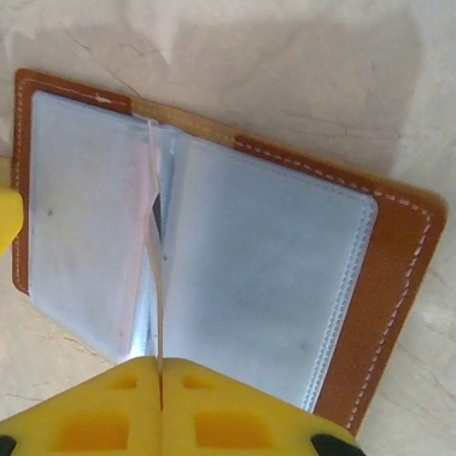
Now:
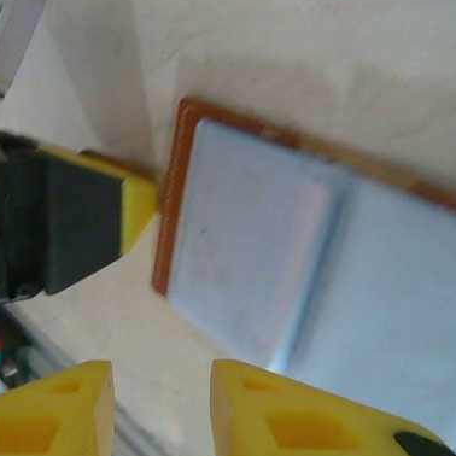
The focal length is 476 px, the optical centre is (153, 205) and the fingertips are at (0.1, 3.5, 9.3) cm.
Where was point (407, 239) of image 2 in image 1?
[235, 197]
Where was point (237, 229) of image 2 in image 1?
[80, 208]
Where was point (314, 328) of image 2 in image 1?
[163, 306]
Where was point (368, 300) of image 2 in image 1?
[208, 268]
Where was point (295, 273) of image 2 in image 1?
[139, 248]
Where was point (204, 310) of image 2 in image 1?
[63, 303]
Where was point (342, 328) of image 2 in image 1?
[188, 301]
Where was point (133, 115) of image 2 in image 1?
out of view
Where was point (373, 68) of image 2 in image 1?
[197, 17]
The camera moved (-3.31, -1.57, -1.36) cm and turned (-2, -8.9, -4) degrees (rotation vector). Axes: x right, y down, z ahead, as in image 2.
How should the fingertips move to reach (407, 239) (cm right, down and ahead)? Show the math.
Match in image 1: (235, 197)
Lens distortion: small
With the camera's turn undone = (235, 197) rotated by (2, 8.9, 4) degrees = (315, 188)
Disparity in x = 315 - 407 = -92 px
Pixels from centre = 315 - 153 = 162 px
Depth = (focal length · move right - pixels from centre · move ahead) / disparity = (476 · (-3.31) - 162 · (-1.36)) / (-92) = (-1575.56 - (-220.32)) / (-92) = -1355.24 / (-92) = 14.7 cm
Right of the camera = (x - centre x) · depth / focal length = (407 - 153) · 14.7 / 476 = 7.8 cm
Down from the camera = (y - centre y) · depth / focal length = (239 - 205) · 14.7 / 476 = 1.0 cm
Offset = (right, down, depth) - fingertips = (7.8, 1.0, 14.7) - (0.1, 3.5, 9.3) = (7.7, -2.5, 5.4) cm
Would the fingertips close on that exact spot? no
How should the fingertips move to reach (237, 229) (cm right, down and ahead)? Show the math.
Match in image 1: (80, 208)
Lens distortion: small
With the camera's turn undone = (80, 208) rotated by (2, 8.9, 4) degrees = (155, 189)
Disparity in x = 155 - 237 = -82 px
Pixels from centre = 155 - 153 = 2 px
Depth = (focal length · move right - pixels from centre · move ahead) / disparity = (476 · (-3.31) - 2 · (-1.36)) / (-82) = (-1575.56 - (-2.72)) / (-82) = -1572.84 / (-82) = 19.2 cm
Right of the camera = (x - centre x) · depth / focal length = (237 - 153) · 19.2 / 476 = 3.4 cm
Down from the camera = (y - centre y) · depth / focal length = (229 - 205) · 19.2 / 476 = 1.0 cm
Offset = (right, down, depth) - fingertips = (3.4, 1.0, 19.2) - (0.1, 3.5, 9.3) = (3.3, -2.5, 9.9) cm
Would the fingertips close on that exact spot? no
